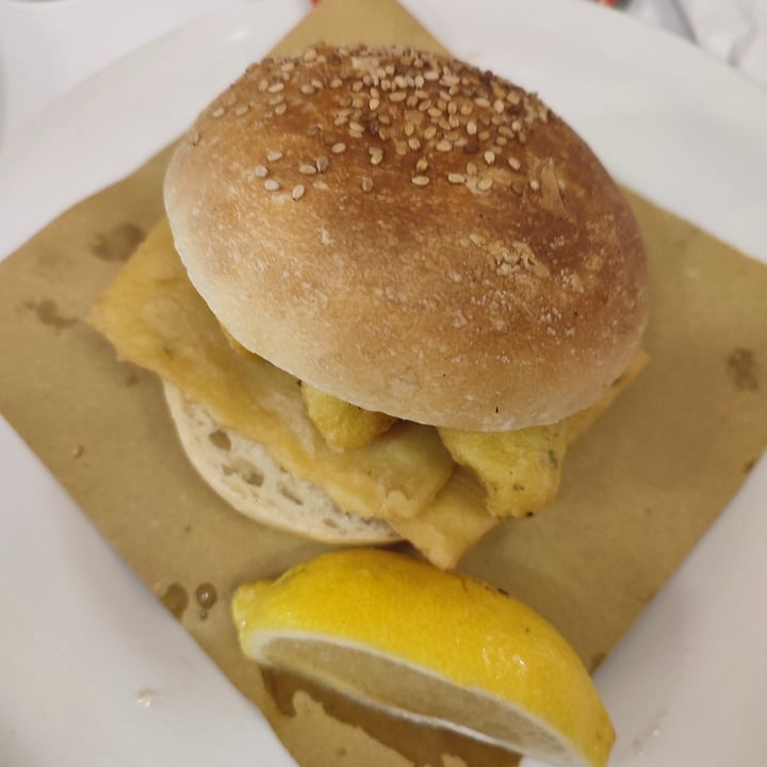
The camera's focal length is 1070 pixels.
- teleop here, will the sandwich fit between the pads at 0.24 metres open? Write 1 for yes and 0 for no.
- 1
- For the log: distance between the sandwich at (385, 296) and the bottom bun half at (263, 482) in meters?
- 0.069 metres.
